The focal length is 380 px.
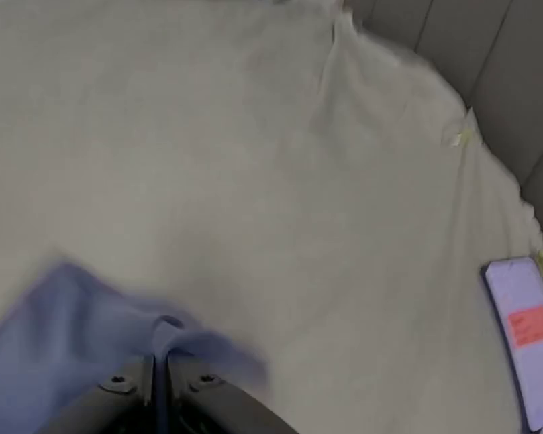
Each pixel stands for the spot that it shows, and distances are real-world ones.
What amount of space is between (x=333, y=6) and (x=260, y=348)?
91.2cm

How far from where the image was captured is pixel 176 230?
0.290 m

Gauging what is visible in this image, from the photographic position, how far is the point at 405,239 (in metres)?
0.342

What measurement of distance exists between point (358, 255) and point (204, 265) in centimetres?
12.9

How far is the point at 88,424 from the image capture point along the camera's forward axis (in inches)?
2.59

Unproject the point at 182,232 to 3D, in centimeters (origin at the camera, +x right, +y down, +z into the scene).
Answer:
(-6.9, 1.2, 29.1)

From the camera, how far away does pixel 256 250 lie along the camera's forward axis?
297 millimetres

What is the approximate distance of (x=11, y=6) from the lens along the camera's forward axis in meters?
0.546

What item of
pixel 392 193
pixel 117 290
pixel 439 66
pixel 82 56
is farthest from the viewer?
pixel 439 66

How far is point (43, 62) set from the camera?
41.3cm

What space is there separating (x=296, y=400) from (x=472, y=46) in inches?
20.42

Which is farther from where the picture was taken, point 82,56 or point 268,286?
point 82,56

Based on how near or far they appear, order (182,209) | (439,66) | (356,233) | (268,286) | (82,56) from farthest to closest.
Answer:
(439,66)
(82,56)
(356,233)
(182,209)
(268,286)

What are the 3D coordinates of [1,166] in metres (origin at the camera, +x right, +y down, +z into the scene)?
(-0.242, -0.045, 0.282)

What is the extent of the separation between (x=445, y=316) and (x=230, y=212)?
0.663 feet

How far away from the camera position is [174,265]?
0.887ft

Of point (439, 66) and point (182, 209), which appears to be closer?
point (182, 209)

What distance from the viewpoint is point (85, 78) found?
15.86 inches

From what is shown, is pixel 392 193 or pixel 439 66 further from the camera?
pixel 439 66

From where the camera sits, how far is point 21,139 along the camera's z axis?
30.9cm

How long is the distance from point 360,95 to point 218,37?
240mm

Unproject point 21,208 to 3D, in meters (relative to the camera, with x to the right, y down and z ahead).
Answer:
(-0.200, -0.004, 0.261)

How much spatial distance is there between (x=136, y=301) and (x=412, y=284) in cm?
22.1
